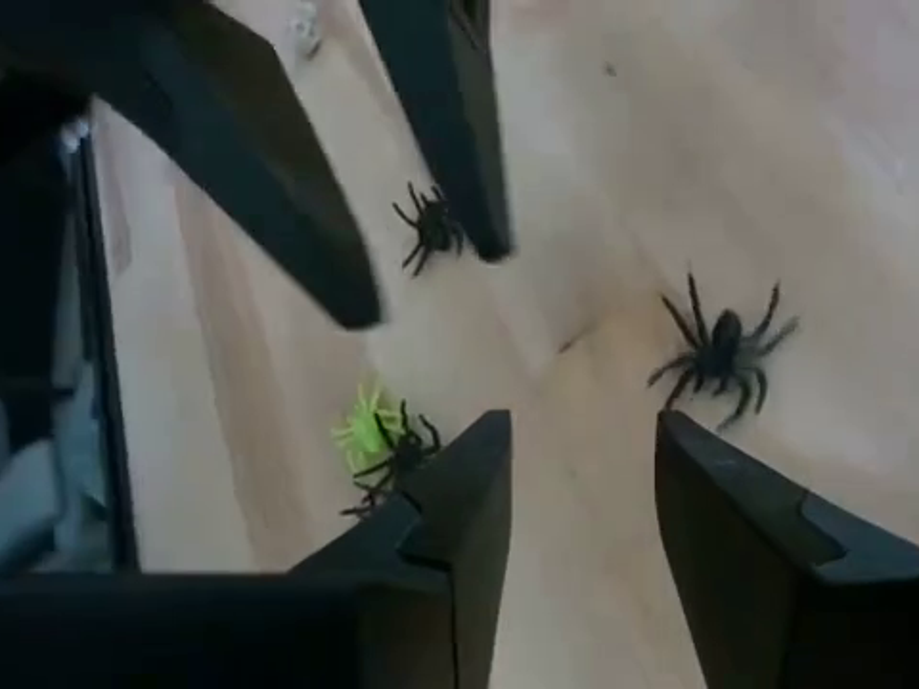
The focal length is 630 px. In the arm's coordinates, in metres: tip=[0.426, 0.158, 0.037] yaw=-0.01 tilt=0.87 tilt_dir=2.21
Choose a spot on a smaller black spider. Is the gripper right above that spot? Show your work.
Smaller black spider: pixel (429, 226)
Spot straight below the gripper: (678, 461)
Gap right in the image ≈ -0.074 m
Gap up in the image ≈ 0.076 m
Image right, in the arm's axes = (cos(yaw), sin(yaw)) = (cos(-0.01), sin(-0.01)) = (1.000, -0.010)
Image up, in the arm's axes = (-sin(yaw), cos(yaw)) = (0.010, 1.000)
Move = gap right × image right + gap up × image up = -0.074 × (1.000, -0.010) + 0.076 × (0.010, 1.000) = (-0.073, 0.077) m
Target = tip + move = (0.426, 0.158) + (-0.073, 0.077) = (0.353, 0.235) m
Length of the move = √((-0.073)² + 0.077²) = 0.106 m
Lined up (within 0.02 m)? 0.106 ≥ 0.02, so no
